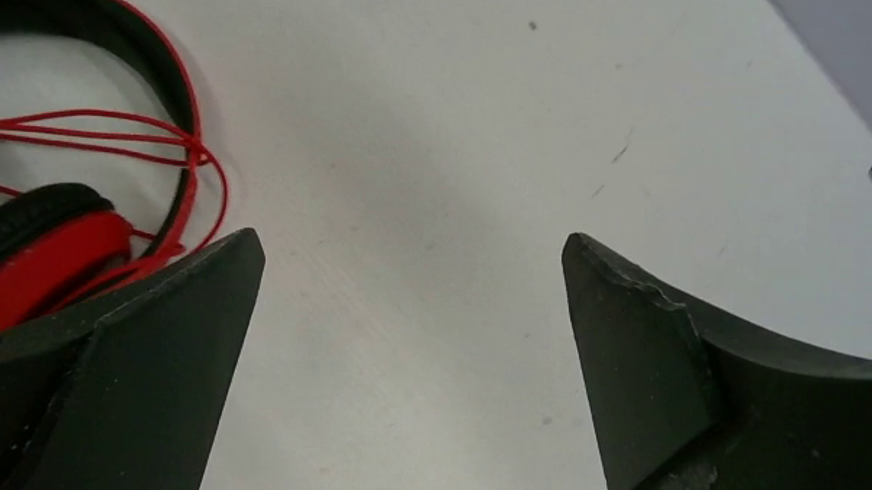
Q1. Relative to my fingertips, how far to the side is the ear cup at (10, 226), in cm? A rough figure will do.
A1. To be in line with the ear cup at (10, 226), the fingertips should slide 15 cm to the left.

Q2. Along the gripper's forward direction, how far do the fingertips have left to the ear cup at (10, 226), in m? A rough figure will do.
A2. For the fingertips to be even with the ear cup at (10, 226), the arm must advance 0.04 m.

